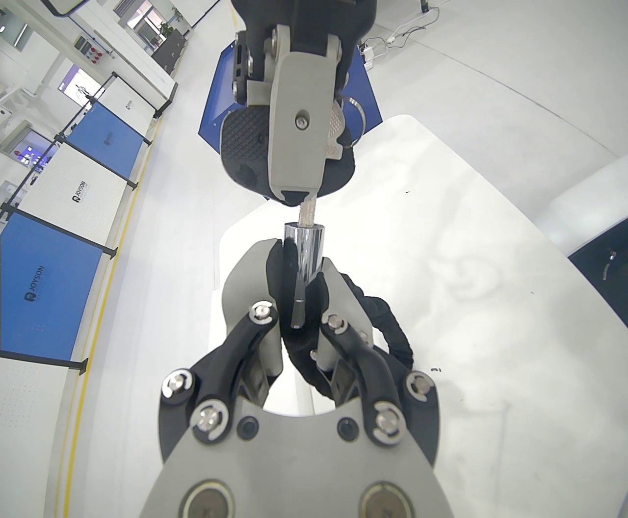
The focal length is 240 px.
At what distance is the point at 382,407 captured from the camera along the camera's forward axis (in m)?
0.062

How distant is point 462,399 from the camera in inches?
10.79

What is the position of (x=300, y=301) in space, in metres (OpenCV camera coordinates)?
(0.000, 0.018, 0.111)

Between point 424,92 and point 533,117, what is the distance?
2.067 ft

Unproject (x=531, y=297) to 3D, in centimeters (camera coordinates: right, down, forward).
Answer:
(29.1, 4.3, 27.8)

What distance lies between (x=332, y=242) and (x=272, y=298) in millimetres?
406

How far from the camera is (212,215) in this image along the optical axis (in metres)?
2.062

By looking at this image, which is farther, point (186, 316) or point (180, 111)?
point (180, 111)

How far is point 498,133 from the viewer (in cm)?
101.5

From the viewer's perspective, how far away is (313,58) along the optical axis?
72mm

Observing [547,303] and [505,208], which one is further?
[505,208]

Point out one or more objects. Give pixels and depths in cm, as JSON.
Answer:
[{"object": "lock", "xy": [303, 249], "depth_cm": 11.1}, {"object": "key", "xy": [307, 214], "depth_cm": 11.3}]

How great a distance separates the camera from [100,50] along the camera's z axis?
4.112 m

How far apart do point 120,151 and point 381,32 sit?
4.337 m

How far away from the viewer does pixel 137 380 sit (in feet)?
5.505

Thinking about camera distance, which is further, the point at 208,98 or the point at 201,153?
the point at 201,153

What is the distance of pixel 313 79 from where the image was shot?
75 millimetres

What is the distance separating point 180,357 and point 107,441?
948 mm
